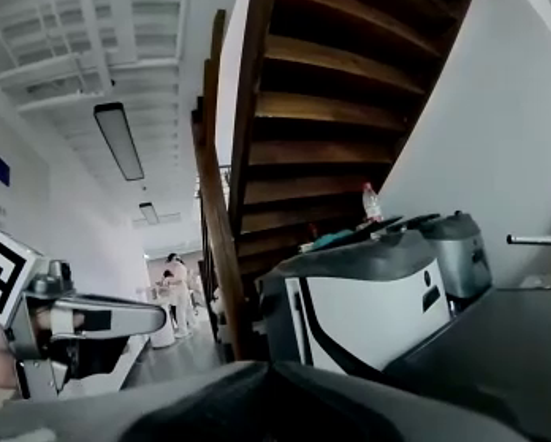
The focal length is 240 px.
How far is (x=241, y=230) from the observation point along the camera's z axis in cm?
170.8

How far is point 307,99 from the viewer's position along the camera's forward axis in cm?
129.6

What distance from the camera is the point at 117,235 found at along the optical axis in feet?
11.360

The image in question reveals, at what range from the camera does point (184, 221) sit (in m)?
5.157

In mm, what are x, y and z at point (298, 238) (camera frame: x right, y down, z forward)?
(207, 156, 2143)

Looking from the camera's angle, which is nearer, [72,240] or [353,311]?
[353,311]

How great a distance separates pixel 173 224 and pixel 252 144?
14.426 ft

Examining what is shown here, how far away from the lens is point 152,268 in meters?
5.161

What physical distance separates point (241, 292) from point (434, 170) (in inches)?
65.16

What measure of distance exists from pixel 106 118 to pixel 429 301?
6.910 ft

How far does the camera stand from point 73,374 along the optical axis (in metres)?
0.180

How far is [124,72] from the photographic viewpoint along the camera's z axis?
1.455m

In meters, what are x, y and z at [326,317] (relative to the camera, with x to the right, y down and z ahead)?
(0.163, 0.300, 0.701)

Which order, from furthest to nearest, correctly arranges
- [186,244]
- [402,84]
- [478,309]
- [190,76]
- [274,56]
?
[186,244], [190,76], [402,84], [274,56], [478,309]

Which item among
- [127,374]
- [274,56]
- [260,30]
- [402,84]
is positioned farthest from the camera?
[127,374]

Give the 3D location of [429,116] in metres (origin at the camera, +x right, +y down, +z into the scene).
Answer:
(1.102, -0.767, 1.503)

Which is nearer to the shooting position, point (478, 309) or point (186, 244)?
point (478, 309)

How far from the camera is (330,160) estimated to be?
1.569 metres

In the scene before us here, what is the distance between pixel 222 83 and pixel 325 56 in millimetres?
656

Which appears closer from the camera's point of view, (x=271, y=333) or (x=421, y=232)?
(x=271, y=333)

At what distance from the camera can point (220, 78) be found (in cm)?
137.9

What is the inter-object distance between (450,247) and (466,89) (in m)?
1.085

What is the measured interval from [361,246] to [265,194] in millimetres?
968
